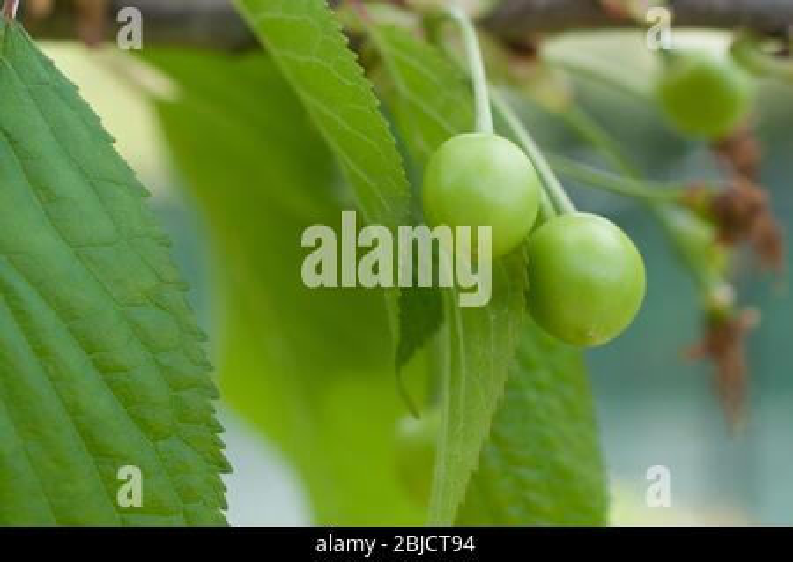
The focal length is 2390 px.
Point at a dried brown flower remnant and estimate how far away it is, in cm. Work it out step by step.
Pixel: (728, 358)
Endpoints: (726, 316), (733, 427)
Size in pixels = √((733 - 726)² + (427 - 316)²) = 111 px
True size ≈ 1.4 cm
Depth = focal length × true size / size in pixels = 2390 × 1.4 / 111 = 30.1 cm
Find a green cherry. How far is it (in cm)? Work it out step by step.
Pixel: (584, 279)
Endpoints: (570, 215), (598, 344)
Size in pixels = √((598 - 570)² + (344 - 215)²) = 132 px
True size ≈ 1.1 cm
Depth = focal length × true size / size in pixels = 2390 × 1.1 / 132 = 19.9 cm
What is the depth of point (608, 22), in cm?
26.3
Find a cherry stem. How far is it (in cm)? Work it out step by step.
Pixel: (615, 182)
Endpoints: (550, 164), (679, 198)
Size in pixels = √((679 - 550)² + (198 - 164)²) = 133 px
True size ≈ 1.5 cm
Depth = focal length × true size / size in pixels = 2390 × 1.5 / 133 = 27.0 cm
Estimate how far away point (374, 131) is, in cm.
20.4
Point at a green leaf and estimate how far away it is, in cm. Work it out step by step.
Pixel: (467, 326)
Endpoints: (425, 44), (453, 520)
Size in pixels = √((453 - 425)² + (520 - 44)²) = 477 px
True size ≈ 4.1 cm
Depth = focal length × true size / size in pixels = 2390 × 4.1 / 477 = 20.5 cm
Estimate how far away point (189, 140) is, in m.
0.333
